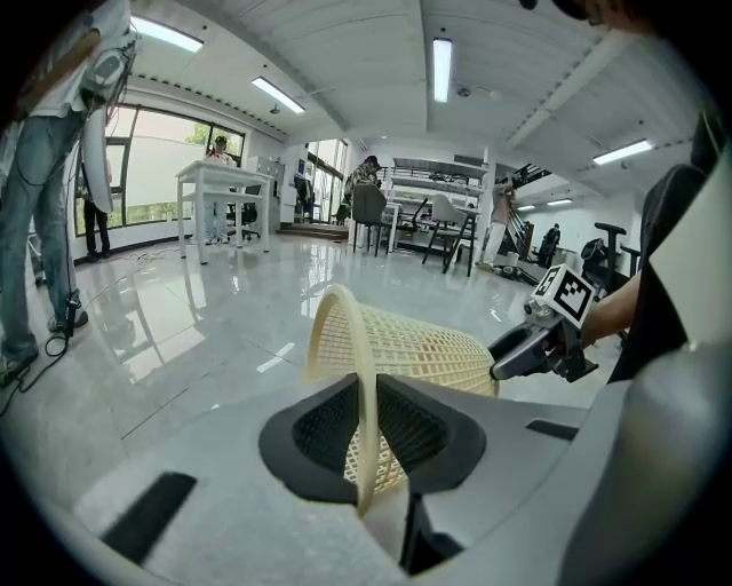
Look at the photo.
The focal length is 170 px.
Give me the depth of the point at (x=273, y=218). 394.0 cm from the camera.
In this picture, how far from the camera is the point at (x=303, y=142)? Maybe 371.3 cm.
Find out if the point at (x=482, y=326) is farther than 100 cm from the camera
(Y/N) N
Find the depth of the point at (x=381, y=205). Approximately 178.2 cm.
